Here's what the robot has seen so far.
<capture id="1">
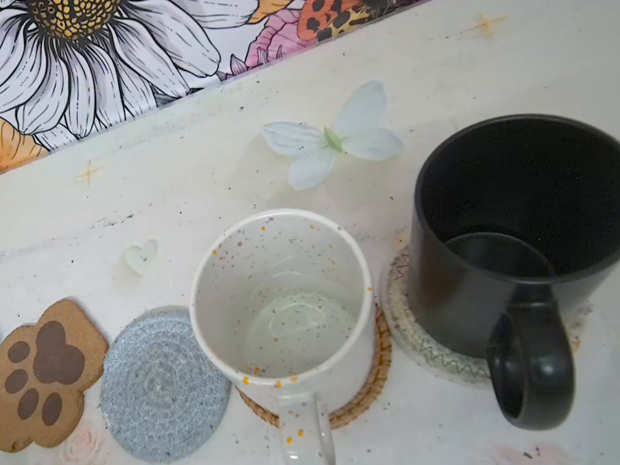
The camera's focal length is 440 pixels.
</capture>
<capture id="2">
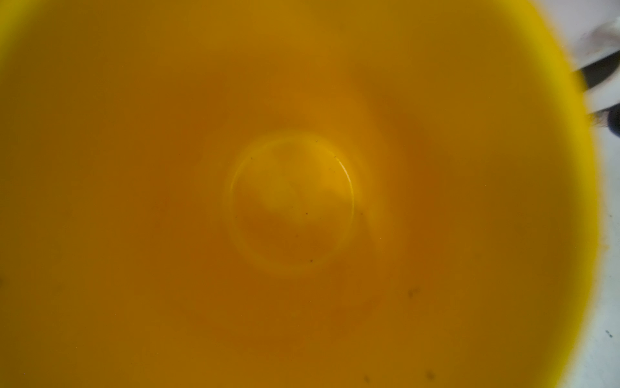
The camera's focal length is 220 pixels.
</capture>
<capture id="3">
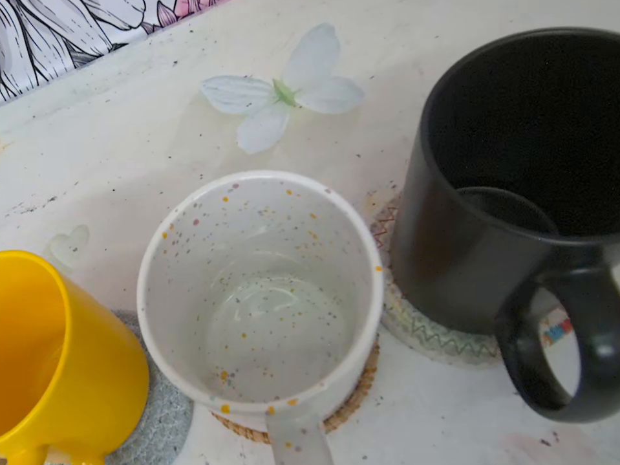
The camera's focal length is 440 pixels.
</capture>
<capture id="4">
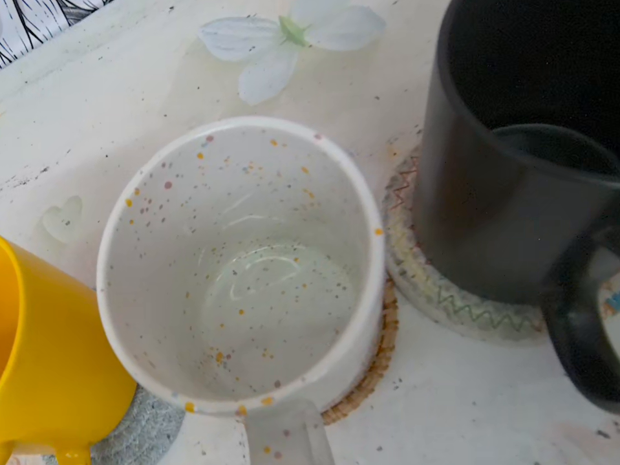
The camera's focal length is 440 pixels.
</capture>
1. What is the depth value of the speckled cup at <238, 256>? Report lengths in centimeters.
Approximately 22.3 centimetres.
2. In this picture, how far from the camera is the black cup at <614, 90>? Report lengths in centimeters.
It's 20.0 centimetres away.
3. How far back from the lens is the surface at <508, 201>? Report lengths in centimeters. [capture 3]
Looks like 26.4 centimetres.
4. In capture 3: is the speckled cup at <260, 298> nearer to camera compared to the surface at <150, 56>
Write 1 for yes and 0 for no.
1
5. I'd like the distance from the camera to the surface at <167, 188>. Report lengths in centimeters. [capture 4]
15.6 centimetres.
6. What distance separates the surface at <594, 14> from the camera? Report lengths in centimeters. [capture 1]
41.4 centimetres, roughly.
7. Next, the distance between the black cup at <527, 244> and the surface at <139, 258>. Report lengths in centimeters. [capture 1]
My estimate is 27.8 centimetres.
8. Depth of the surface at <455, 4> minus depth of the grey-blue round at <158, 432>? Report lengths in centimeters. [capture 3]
About 13.3 centimetres further away.
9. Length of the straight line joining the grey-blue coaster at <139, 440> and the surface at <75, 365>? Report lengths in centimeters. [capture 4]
That's roughly 7.2 centimetres.
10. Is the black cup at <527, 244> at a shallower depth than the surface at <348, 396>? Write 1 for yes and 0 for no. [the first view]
0
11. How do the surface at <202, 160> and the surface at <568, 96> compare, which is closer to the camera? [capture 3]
That's the surface at <568, 96>.
